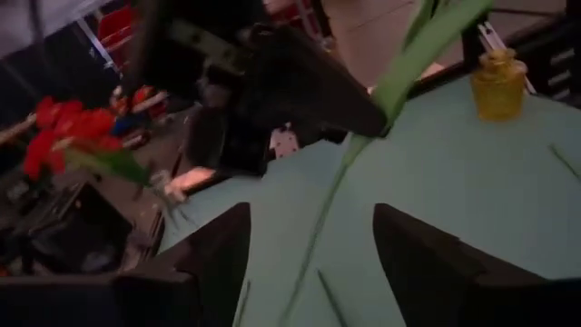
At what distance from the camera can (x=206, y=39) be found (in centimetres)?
15.2

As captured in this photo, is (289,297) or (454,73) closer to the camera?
(289,297)

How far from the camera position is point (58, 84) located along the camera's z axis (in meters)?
3.545

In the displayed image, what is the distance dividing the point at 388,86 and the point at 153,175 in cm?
43.4

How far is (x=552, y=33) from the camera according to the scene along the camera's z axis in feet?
1.912

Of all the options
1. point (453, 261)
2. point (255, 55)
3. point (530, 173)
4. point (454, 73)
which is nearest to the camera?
point (453, 261)

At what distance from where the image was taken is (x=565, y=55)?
576 mm

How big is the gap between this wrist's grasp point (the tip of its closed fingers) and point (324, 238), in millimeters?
335

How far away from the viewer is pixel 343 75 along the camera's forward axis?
152 millimetres

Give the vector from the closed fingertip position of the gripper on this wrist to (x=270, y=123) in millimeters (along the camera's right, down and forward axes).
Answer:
(-24, -46, 80)

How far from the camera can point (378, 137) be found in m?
0.154

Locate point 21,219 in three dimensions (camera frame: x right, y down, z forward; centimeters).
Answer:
(-268.1, 52.5, 287.7)

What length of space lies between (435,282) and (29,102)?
15.630 ft

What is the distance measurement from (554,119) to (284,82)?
1.547 feet

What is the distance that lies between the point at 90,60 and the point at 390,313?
4.422 m

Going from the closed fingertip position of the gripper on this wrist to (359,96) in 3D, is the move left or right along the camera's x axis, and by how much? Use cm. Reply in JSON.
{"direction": "right", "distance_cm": 2.4}

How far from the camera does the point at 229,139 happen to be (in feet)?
0.686

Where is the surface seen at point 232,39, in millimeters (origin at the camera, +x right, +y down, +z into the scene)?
(-32, -69, 159)

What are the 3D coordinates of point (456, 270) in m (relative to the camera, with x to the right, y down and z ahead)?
(0.035, 0.022, 0.063)

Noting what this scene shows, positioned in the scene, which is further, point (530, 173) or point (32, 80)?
point (32, 80)

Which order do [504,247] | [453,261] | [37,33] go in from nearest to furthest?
[453,261] < [504,247] < [37,33]

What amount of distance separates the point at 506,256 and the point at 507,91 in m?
0.270

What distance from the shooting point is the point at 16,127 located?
336.1 centimetres

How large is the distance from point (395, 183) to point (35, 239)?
2.407m

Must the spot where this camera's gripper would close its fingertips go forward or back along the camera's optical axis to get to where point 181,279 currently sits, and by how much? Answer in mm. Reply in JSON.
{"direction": "back", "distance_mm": 55}

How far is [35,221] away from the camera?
2.051 meters

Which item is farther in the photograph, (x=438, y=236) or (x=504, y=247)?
(x=504, y=247)
